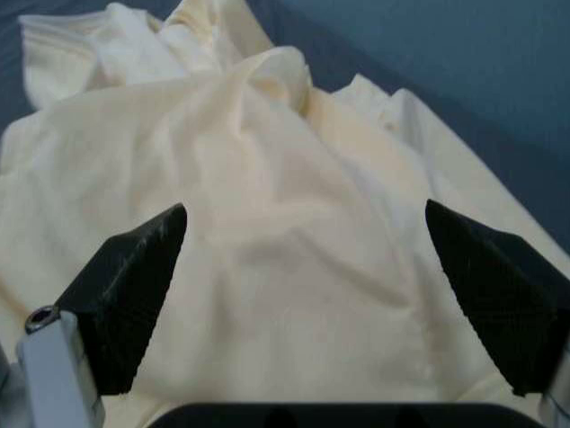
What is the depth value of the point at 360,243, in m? That's 0.182 m.
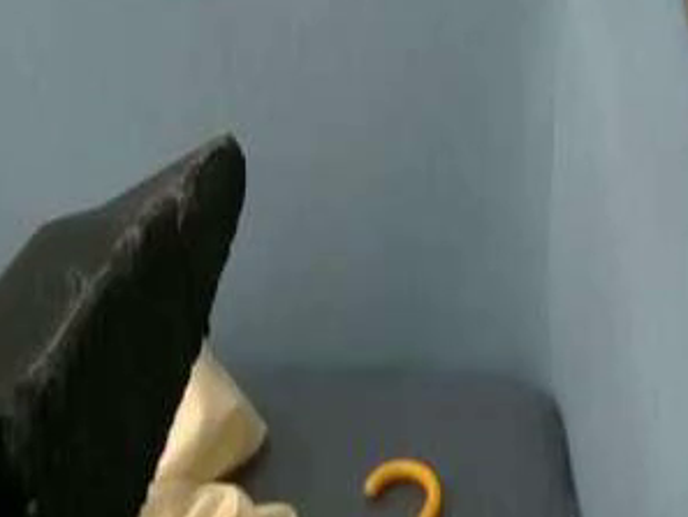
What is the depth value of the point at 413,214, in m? That's 0.749 m.
